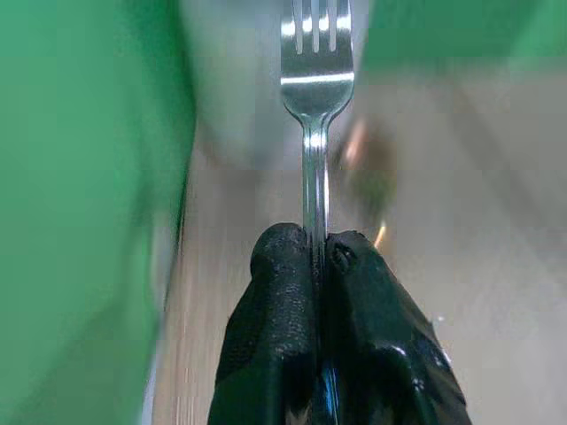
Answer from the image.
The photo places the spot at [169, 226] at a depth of 20.9 centimeters.
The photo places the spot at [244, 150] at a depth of 23.5 centimeters.
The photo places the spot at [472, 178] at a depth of 27.0 centimeters.
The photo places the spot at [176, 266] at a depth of 21.3 centimeters.
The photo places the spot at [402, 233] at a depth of 23.8 centimeters.
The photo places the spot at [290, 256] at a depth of 7.8 centimeters.
